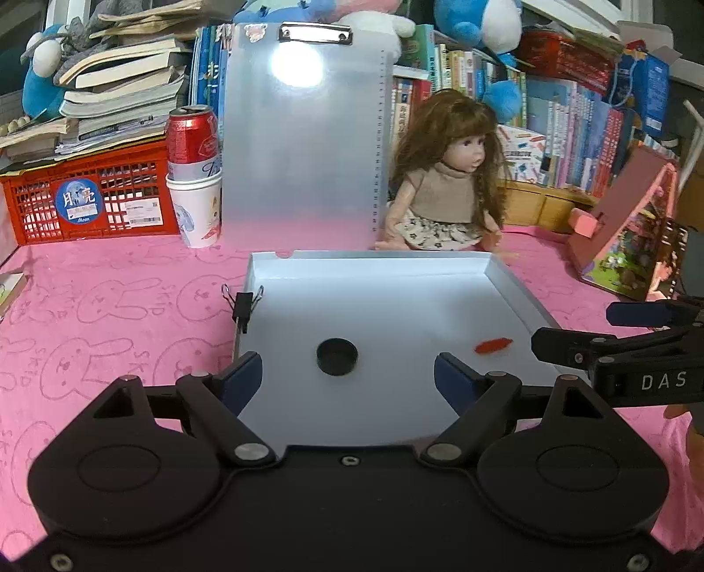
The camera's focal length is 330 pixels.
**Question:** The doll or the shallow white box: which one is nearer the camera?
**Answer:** shallow white box

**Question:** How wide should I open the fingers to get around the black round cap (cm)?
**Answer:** 3.4

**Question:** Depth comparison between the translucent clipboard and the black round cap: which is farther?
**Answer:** translucent clipboard

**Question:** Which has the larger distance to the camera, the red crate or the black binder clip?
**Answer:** red crate

